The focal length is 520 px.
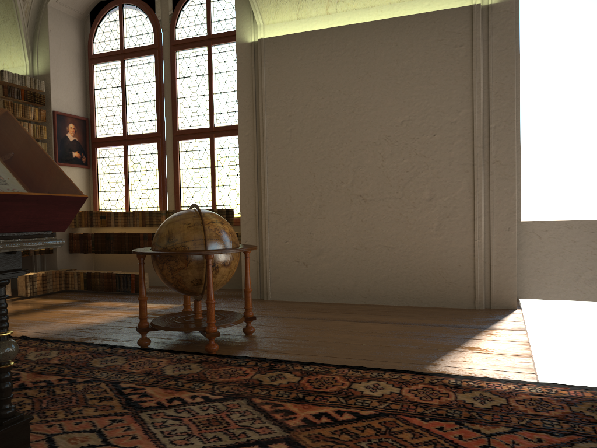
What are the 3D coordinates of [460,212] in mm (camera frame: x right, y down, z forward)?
(2166, -290, 6896)

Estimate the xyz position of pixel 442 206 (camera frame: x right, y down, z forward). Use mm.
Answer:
(1948, -380, 6977)

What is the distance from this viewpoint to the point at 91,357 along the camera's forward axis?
15.5 ft

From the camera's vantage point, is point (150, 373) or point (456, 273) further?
point (456, 273)

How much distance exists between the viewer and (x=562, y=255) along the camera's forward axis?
738 cm

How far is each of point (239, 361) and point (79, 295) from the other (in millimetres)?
5481

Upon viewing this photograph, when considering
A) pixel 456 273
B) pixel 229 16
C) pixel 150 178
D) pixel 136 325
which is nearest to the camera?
pixel 136 325

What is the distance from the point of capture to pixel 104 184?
10251 mm

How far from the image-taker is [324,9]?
7441mm

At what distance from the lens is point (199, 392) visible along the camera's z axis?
3.73 metres

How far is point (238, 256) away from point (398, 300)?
2.87m

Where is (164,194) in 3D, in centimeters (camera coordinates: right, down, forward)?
(-253, -75, 972)

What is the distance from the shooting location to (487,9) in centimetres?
676

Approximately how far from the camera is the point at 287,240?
7822mm

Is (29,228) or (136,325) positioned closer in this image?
(29,228)

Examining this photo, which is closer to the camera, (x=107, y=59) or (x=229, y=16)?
(x=229, y=16)

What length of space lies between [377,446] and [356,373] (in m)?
1.30

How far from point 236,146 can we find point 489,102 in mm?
4311

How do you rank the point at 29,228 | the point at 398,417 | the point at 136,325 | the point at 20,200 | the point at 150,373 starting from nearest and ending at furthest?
the point at 20,200 < the point at 29,228 < the point at 398,417 < the point at 150,373 < the point at 136,325

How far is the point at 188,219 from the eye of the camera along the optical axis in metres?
5.10

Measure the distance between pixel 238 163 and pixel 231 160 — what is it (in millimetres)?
151

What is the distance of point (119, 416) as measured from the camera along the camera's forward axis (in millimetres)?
3319

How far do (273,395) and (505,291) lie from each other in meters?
4.32
